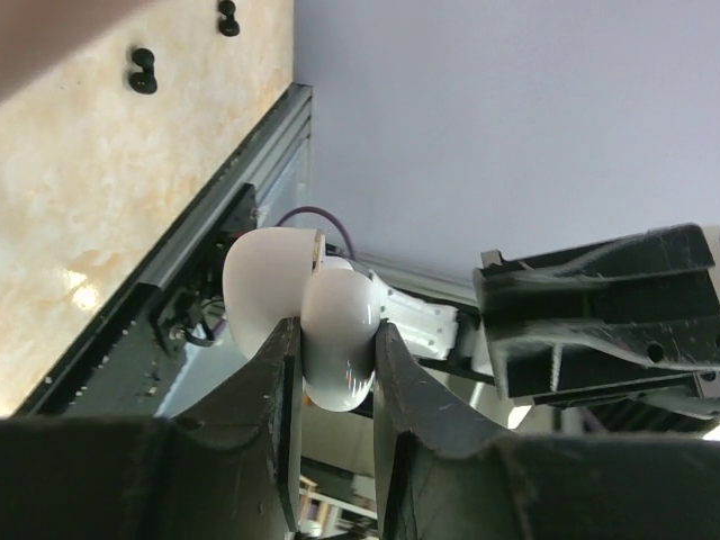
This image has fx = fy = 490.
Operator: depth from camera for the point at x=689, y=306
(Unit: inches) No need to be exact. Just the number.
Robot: 9
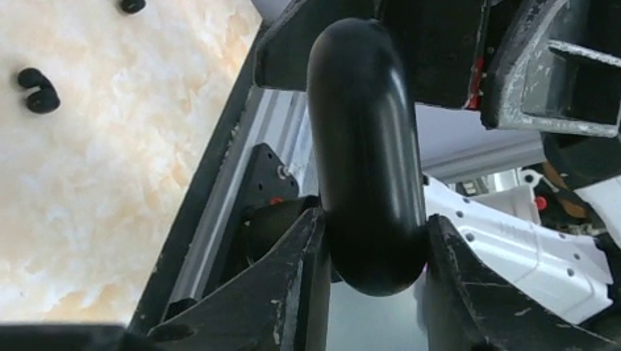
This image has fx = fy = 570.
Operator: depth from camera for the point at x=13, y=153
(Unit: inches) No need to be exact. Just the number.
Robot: 13
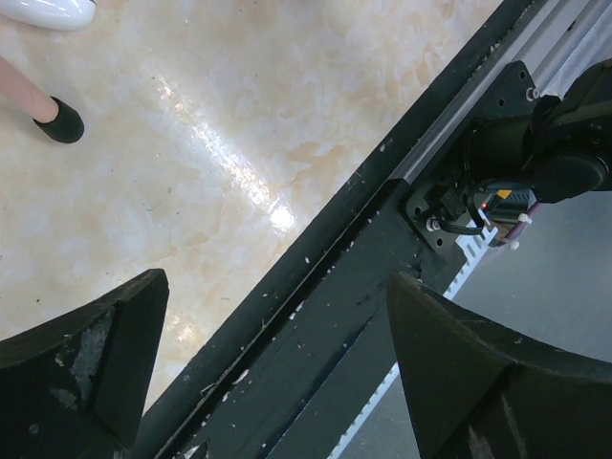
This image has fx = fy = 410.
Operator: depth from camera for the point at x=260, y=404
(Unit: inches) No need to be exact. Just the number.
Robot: 12
